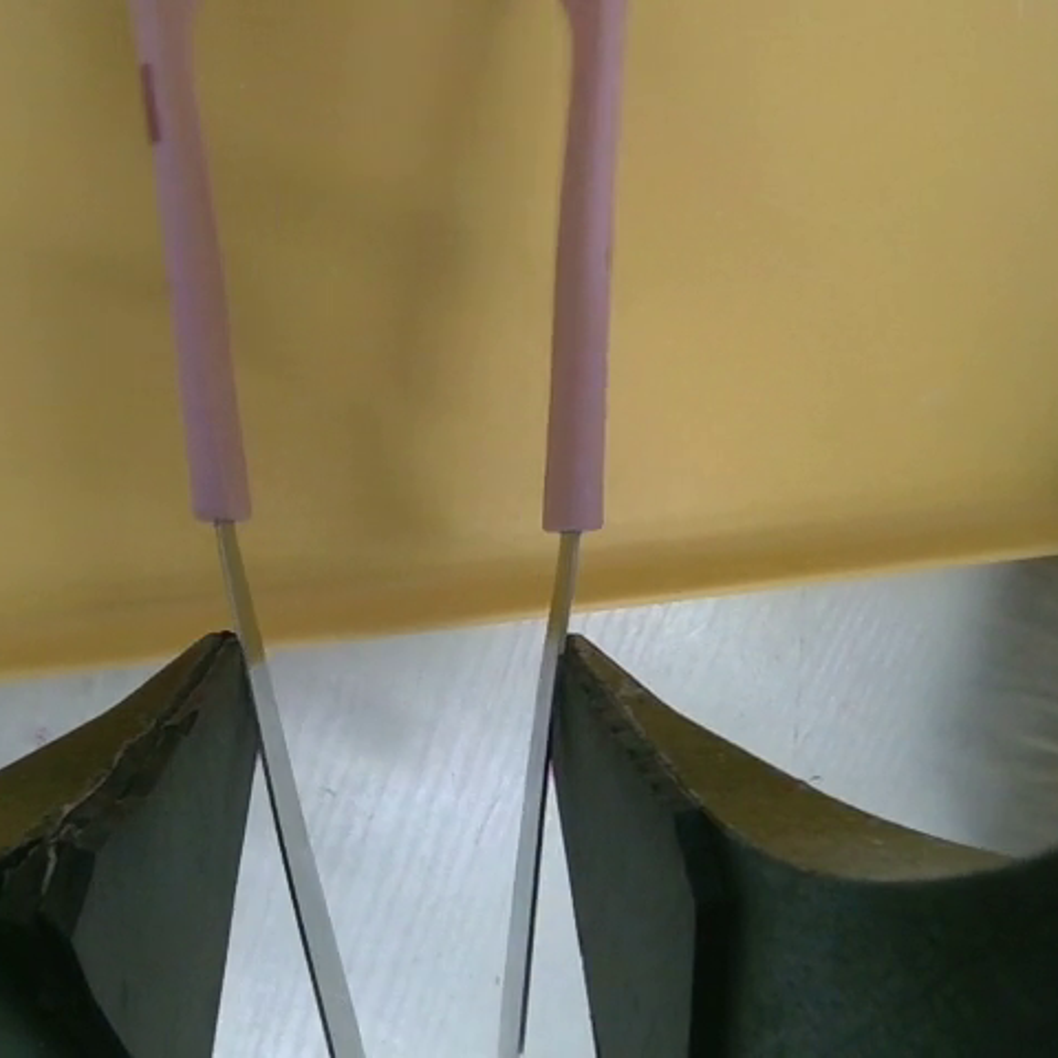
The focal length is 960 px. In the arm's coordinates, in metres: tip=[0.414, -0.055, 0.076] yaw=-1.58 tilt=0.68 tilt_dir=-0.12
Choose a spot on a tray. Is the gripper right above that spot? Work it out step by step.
Tray: at (973, 197)
Where the gripper would land: (381, 579)
Gap right in the image: about 0.118 m
Gap up in the image: about 0.077 m
Image right, in the arm's axes = (cos(yaw), sin(yaw)) = (cos(-1.58), sin(-1.58)) = (-0.009, -1.000)
Image up, in the arm's axes = (-sin(yaw), cos(yaw)) = (1.000, -0.009)
Move = gap right * image right + gap up * image up = 0.118 * (-0.009, -1.000) + 0.077 * (1.000, -0.009) = (0.076, -0.119) m
Goal = tip + move = (0.414, -0.055) + (0.076, -0.119) = (0.490, -0.174) m
Length of the move = sqrt(0.076^2 + (-0.119)^2) = 0.141 m
Lined up (within 0.02 m)? 0.141 >= 0.02, so no
